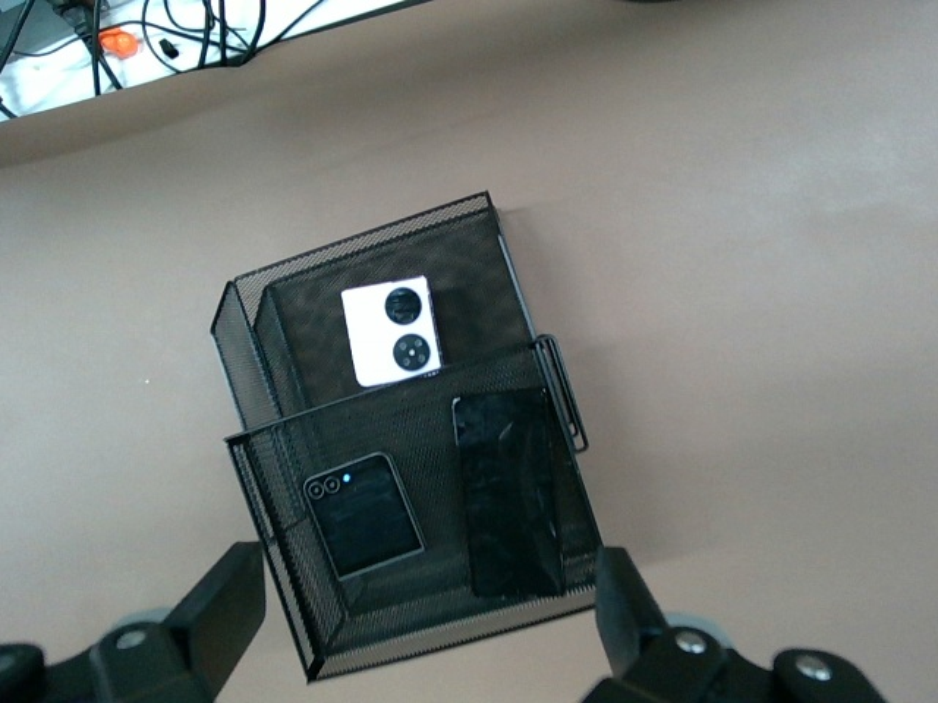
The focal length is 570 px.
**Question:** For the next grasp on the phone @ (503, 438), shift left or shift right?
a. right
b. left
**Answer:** a

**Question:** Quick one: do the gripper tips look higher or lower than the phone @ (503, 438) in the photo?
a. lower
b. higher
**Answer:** a

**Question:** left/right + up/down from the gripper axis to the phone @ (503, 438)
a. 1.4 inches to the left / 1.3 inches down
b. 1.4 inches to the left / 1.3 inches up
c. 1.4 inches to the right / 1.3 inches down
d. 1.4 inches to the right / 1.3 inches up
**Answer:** c

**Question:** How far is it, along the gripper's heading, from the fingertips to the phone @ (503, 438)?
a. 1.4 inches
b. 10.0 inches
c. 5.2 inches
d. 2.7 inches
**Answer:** b

